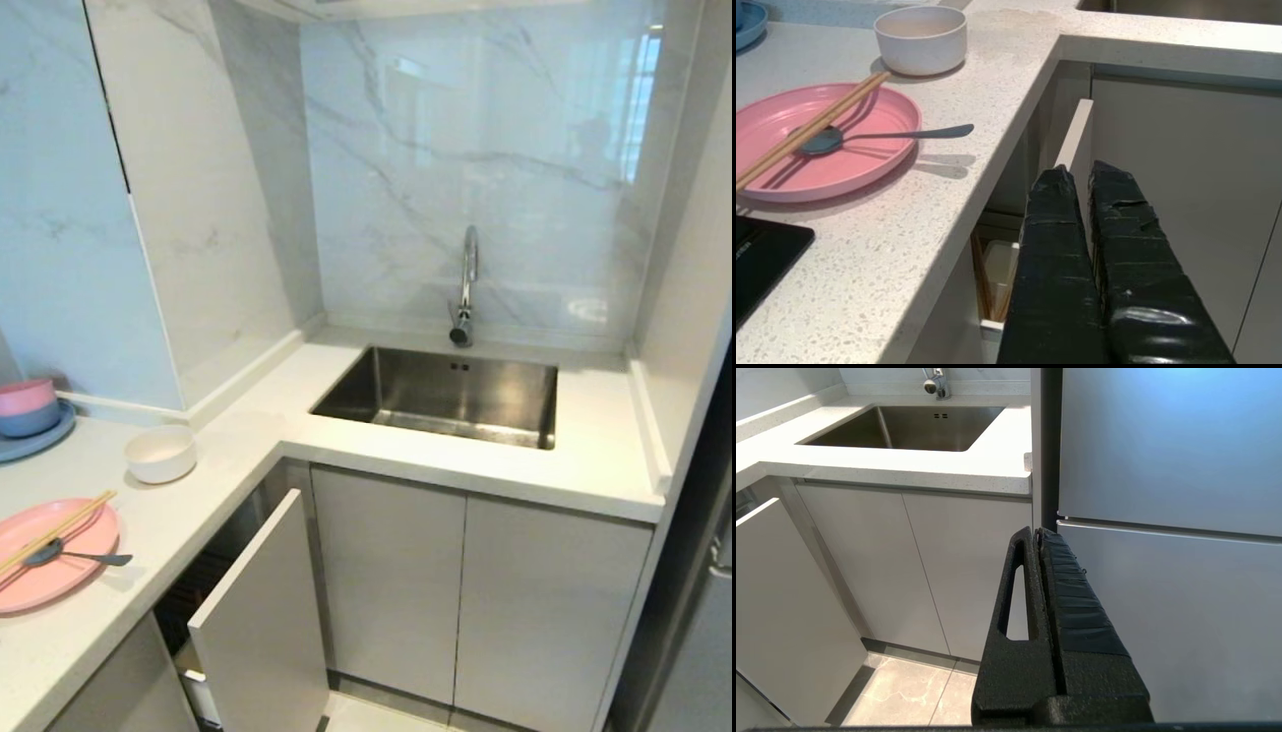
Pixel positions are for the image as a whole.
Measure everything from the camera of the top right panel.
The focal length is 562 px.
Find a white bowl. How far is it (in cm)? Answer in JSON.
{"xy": [920, 40], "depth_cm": 63.6}
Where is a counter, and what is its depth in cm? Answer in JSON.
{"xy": [840, 321], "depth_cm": 37.8}
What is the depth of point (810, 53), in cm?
73.8
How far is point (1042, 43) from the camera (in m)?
0.77
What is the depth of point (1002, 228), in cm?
91.9
